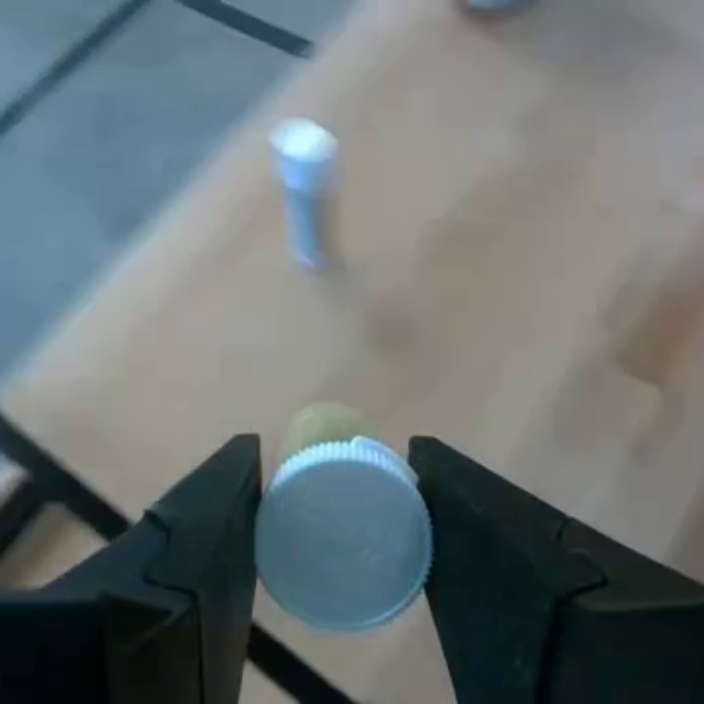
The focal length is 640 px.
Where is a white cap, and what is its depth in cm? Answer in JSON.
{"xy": [343, 538], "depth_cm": 8.9}
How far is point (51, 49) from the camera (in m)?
1.833
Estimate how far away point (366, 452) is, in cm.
9.0
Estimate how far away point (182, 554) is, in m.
0.065
